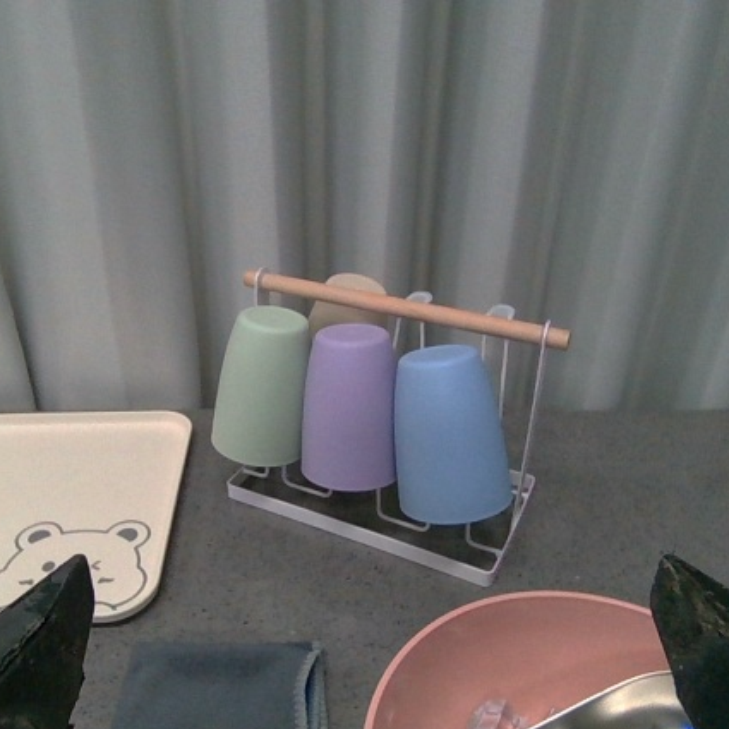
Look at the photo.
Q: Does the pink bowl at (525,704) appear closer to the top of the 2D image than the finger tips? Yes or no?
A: No.
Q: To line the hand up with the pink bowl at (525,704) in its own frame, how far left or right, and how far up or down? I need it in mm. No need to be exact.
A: 106 mm right, 232 mm down.
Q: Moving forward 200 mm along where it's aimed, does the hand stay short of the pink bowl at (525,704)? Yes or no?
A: No.
